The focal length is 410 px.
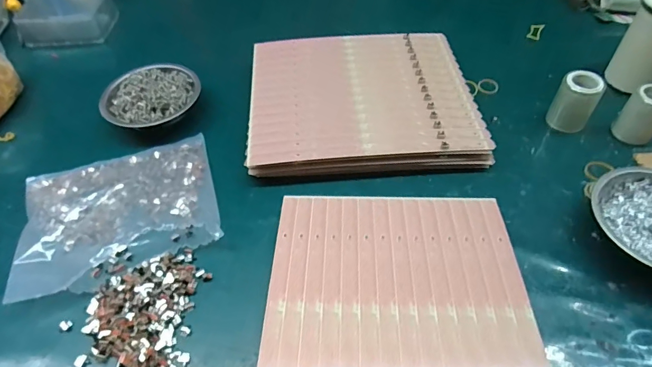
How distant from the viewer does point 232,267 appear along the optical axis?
0.423m

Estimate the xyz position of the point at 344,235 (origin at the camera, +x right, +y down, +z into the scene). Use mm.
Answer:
(19, 55, 433)

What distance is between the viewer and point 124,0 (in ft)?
2.679

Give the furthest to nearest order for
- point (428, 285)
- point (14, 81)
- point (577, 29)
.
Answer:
point (577, 29) > point (14, 81) > point (428, 285)

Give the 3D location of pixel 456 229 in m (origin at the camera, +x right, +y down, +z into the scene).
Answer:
(0.139, 0.049, 0.432)

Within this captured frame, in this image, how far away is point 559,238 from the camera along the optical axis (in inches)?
16.76

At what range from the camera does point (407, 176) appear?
1.596 feet

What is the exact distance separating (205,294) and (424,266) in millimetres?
217

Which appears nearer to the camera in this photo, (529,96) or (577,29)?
(529,96)

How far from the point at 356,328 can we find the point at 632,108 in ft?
1.356

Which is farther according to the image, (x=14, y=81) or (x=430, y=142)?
(x=14, y=81)

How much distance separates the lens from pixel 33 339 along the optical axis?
1.246ft

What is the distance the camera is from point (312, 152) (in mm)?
469

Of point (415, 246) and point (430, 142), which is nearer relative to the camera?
point (415, 246)

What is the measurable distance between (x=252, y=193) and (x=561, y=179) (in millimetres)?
363

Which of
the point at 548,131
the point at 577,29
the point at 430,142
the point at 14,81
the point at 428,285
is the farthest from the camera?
the point at 577,29

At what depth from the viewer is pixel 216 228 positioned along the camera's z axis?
43.2 cm

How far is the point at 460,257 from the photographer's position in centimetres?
40.9

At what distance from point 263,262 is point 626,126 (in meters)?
0.455

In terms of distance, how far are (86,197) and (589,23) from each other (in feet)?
2.579

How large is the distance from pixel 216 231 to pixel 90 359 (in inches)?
6.11

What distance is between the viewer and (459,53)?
64.2cm

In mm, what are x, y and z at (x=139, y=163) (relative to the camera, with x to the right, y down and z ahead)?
(-233, -25, 508)
